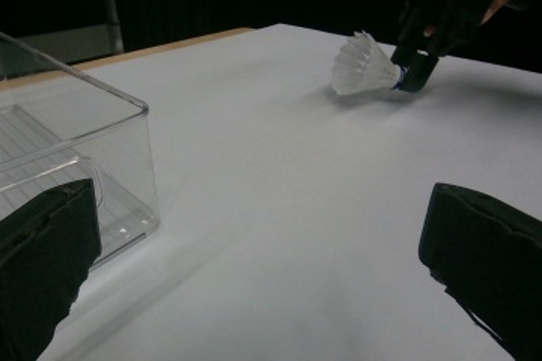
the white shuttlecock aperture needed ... 6 cm.
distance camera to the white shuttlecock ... 34 cm.
